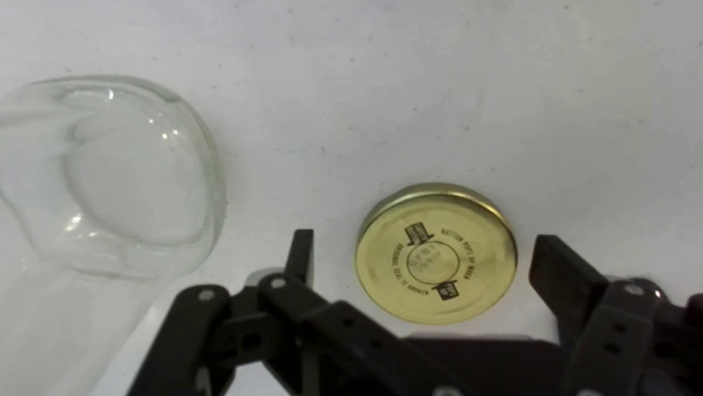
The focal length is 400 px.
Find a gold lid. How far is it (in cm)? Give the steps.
Pixel: (435, 249)
Opposite edges: (356, 253), (516, 253)
Apparent size = 516 − 356 = 160 px
Real size ≈ 6.5 cm
Distance from the camera = focal length × real size ÷ apparent size = 400 × 6.5 ÷ 160 = 16.2 cm
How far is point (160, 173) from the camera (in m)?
0.173
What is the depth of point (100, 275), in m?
0.203
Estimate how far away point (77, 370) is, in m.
0.238
